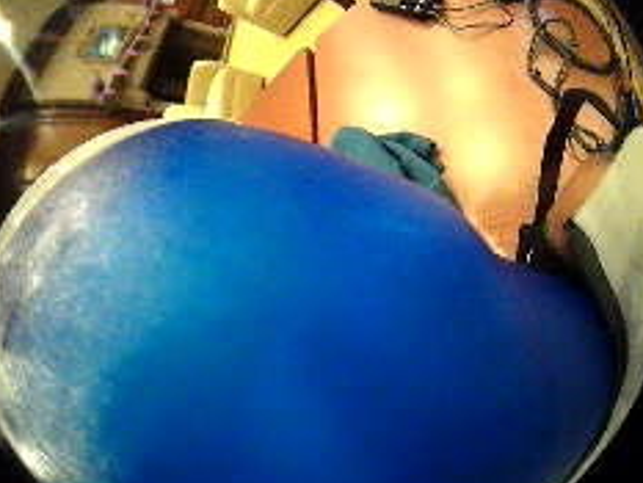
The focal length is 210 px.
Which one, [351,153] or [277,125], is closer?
[351,153]

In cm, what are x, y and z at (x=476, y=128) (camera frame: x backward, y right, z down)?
(-21.6, 20.3, -14.1)

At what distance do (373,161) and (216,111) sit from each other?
1476 mm

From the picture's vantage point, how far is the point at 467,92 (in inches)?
8.39

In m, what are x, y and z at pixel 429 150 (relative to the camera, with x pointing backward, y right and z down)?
(-0.250, 0.144, -0.118)

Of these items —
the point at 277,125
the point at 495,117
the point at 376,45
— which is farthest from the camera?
the point at 277,125

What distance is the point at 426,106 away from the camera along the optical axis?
26.1cm

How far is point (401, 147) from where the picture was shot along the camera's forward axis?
242 mm

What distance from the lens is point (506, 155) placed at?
194 millimetres

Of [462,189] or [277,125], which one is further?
[277,125]

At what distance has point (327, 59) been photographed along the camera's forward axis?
40.7 cm

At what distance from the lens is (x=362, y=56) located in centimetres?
33.0

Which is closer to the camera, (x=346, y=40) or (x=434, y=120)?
(x=434, y=120)

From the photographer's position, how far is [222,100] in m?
1.210

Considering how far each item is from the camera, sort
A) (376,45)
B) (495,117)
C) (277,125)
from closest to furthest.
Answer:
(495,117)
(376,45)
(277,125)

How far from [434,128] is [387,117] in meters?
0.088

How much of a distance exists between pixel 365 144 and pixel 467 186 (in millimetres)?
143

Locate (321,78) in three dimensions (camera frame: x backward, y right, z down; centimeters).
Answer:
(-42.6, 0.3, -39.1)

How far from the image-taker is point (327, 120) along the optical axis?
416mm

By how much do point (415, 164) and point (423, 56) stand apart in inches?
8.23

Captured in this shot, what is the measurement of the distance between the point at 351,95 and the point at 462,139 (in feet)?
0.787

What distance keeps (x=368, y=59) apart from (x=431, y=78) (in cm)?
15.5

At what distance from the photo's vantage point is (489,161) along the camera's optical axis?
210 mm
